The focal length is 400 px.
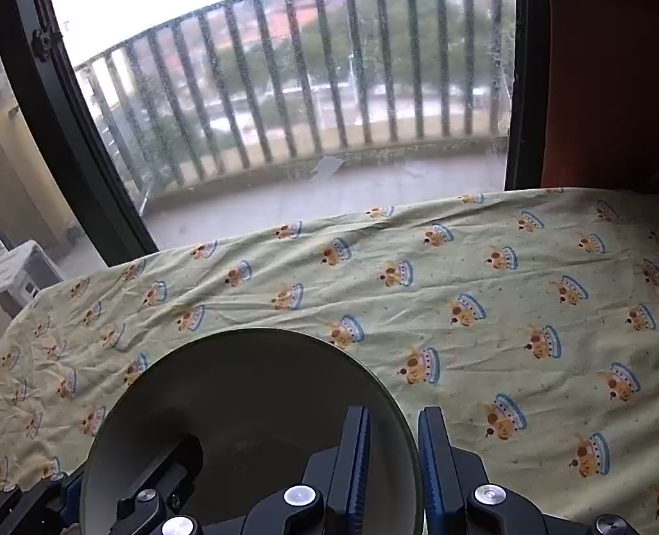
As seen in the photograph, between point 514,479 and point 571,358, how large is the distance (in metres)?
0.126

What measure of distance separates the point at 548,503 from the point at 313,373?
0.226 meters

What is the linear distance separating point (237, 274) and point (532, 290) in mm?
332

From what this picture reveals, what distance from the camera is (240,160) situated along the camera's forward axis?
2.198 ft

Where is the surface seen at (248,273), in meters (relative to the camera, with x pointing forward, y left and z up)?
(0.463, 0.096, -0.006)

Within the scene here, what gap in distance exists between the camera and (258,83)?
22.74 inches

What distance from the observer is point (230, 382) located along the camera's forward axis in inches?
5.61

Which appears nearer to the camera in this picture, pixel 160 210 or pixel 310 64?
pixel 310 64

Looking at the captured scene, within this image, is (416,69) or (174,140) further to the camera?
(174,140)

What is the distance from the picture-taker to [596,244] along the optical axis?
38.7cm

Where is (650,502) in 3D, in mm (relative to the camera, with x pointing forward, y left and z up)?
(185, -241, -175)

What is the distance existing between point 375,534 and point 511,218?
430 millimetres

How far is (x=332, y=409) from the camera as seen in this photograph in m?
0.127

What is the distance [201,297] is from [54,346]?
0.255 metres

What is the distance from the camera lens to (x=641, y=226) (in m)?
0.397

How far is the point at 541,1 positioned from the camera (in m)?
0.417

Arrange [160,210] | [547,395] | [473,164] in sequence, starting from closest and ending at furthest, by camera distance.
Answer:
[547,395], [473,164], [160,210]

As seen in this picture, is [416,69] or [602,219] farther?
[416,69]

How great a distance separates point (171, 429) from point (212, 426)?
0.057 feet

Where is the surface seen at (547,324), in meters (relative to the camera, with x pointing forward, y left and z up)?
(0.329, -0.204, -0.051)

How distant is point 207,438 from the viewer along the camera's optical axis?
0.144 m

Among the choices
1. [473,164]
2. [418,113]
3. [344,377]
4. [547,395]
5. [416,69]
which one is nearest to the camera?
[344,377]

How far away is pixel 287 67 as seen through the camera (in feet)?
1.836
